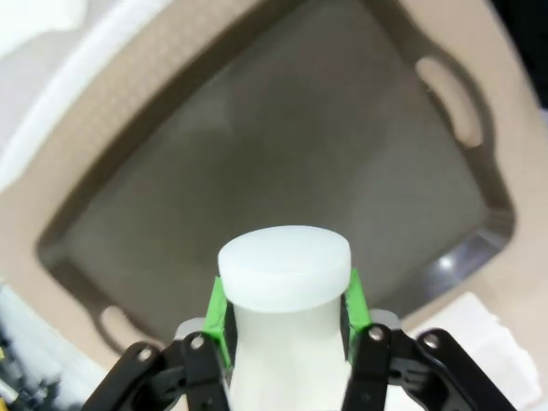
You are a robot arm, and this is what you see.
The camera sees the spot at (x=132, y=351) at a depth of 97 mm.
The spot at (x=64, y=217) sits 267 mm from the camera.
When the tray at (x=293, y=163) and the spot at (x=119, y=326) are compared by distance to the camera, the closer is the tray at (x=293, y=163).
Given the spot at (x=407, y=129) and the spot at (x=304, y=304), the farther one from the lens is the spot at (x=407, y=129).
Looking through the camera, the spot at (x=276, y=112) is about 247 mm away.
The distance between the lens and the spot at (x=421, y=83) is 233 mm.
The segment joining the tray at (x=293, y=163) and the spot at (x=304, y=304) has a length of 163 mm.
